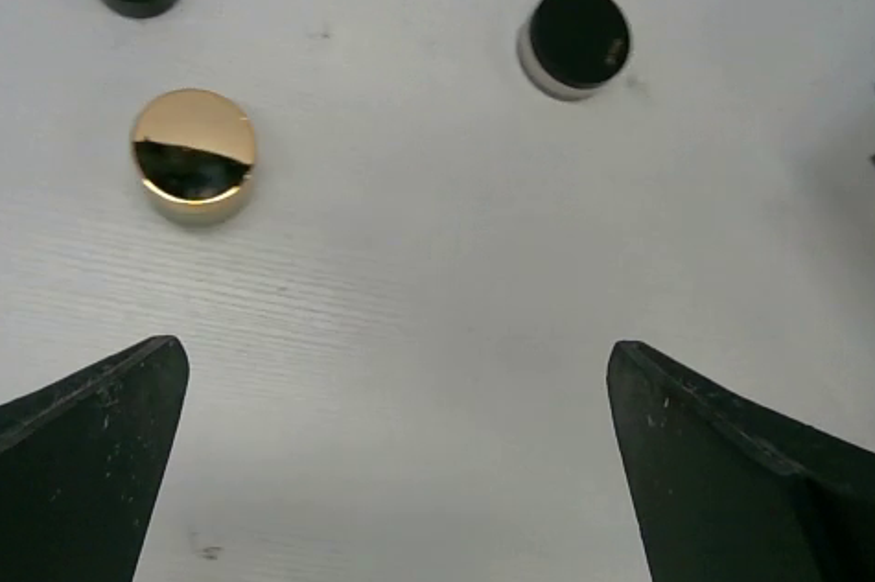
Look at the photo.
How far away does the shiny tan compact at <192, 155> sit from the point where this was shot?
[A] 0.471 m [B] 0.219 m [C] 0.691 m [D] 0.321 m
Answer: [D]
need to line the fingers up with the black jar at <575, 39>, which way, left or right?
[A] left [B] right
Answer: [B]
In the photo, does the shiny tan compact at <192, 155> appear to the left of the hand?
[A] No [B] Yes
Answer: [B]
